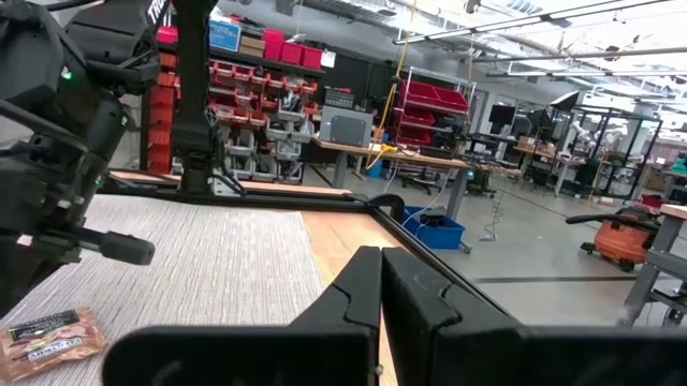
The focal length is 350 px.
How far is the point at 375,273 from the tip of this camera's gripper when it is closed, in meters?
0.03

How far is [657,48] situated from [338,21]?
422.9cm

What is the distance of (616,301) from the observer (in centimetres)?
253.5

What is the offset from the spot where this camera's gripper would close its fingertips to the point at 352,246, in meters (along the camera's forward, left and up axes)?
(0.488, -0.001, -0.071)

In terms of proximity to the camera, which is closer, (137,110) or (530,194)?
(137,110)

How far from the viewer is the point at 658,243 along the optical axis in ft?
7.06

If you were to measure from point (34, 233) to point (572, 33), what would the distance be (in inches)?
238.41

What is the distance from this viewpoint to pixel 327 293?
70 mm

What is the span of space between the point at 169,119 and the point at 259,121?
0.69 meters

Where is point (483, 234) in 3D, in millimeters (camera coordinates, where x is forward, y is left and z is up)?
(3464, -1384, -404)

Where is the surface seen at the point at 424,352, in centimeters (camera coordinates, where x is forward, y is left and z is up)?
(6.3, -1.4, -2.9)

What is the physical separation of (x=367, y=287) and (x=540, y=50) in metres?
5.96

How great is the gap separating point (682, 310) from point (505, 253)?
3.897 ft

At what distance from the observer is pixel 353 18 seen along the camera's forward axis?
15.898 ft

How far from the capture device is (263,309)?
1.258 feet

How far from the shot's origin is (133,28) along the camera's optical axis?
0.33 meters

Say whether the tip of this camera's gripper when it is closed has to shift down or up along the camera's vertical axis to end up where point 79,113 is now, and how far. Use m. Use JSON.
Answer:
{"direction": "up", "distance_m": 0.083}

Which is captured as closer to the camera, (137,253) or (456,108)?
(137,253)

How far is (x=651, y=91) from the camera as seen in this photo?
4.96 metres

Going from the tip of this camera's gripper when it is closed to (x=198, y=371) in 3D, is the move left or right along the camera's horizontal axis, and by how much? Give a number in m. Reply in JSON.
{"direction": "left", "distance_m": 0.026}

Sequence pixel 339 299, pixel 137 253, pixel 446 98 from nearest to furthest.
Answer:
pixel 339 299 < pixel 137 253 < pixel 446 98

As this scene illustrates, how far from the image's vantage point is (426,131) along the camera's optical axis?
4.30 metres

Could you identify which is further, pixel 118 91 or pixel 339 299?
pixel 118 91

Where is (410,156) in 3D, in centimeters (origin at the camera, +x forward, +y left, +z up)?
(259.8, -48.4, 28.8)

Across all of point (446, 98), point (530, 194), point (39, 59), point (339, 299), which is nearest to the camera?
point (339, 299)

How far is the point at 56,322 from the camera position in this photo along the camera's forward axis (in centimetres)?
30.8

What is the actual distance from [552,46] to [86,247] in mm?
5949
